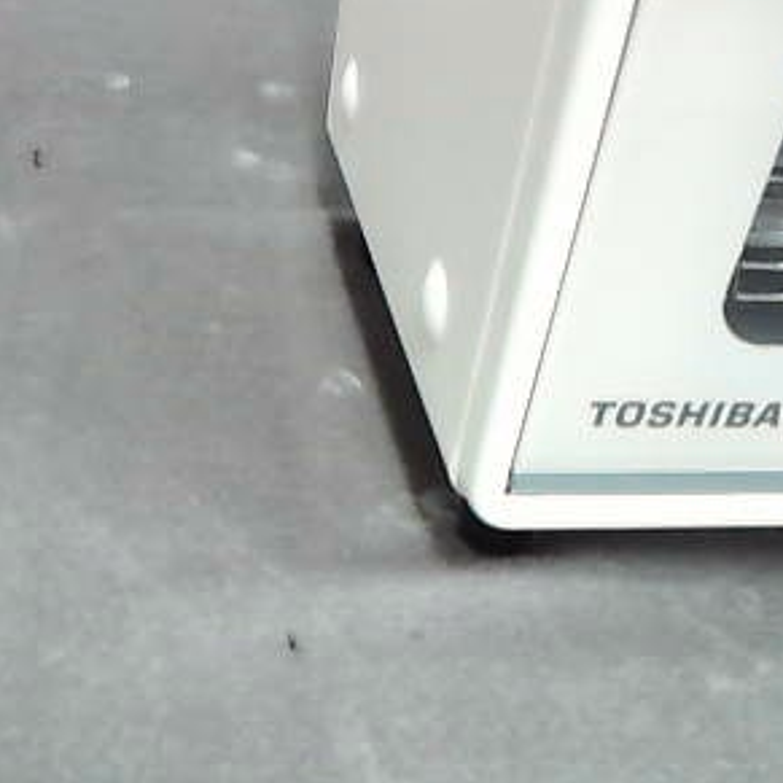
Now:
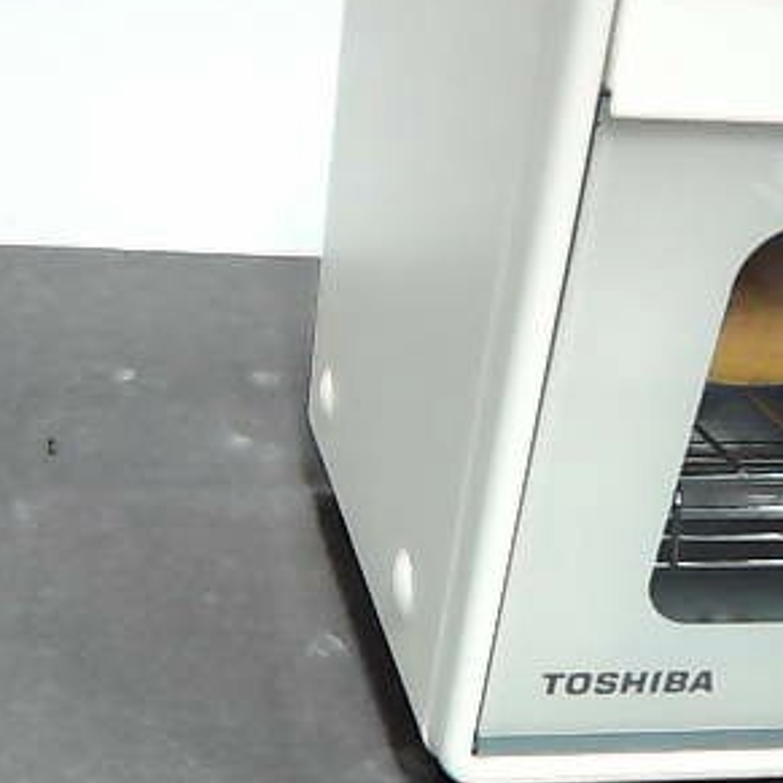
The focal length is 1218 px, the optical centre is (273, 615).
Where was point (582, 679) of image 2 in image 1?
[635, 409]
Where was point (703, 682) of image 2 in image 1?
[770, 415]
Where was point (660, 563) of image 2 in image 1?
[738, 272]
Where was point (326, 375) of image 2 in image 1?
[350, 70]
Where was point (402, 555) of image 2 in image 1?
[435, 269]
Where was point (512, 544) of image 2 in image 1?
[571, 242]
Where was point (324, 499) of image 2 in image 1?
[342, 224]
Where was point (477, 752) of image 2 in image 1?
[511, 490]
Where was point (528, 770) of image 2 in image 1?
[565, 513]
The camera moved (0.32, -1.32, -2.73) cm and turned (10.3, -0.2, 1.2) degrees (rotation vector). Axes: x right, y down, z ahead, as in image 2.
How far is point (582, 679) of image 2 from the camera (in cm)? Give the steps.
Same point in image 1: (635, 409)
Lens distortion: small
Corrected for the turn = (635, 409) rotated by (-10.3, 0.2, -1.2) degrees = (632, 622)
Shift in y = 622 - 679 = -57 px
Pixels from centre = 622 - 615 = 7 px
Depth = (focal length · move down - pixels from centre · move ahead) / shift = (1218 · (-1.32) - 7 · (-2.73)) / (-57) = (-1607.76 - (-19.11)) / (-57) = -1588.65 / (-57) = 27.9 cm
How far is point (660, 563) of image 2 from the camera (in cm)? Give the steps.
Same point in image 1: (738, 272)
Lens distortion: small
Corrected for the turn = (738, 272) rotated by (-10.3, 0.2, -1.2) degrees = (722, 490)
Shift in y = 490 - 563 = -73 px
Pixels from centre = 490 - 615 = -125 px
Depth = (focal length · move down - pixels from centre · move ahead) / shift = (1218 · (-1.32) - (-125) · (-2.73)) / (-73) = (-1607.76 - 341.25) / (-73) = -1949.01 / (-73) = 26.7 cm
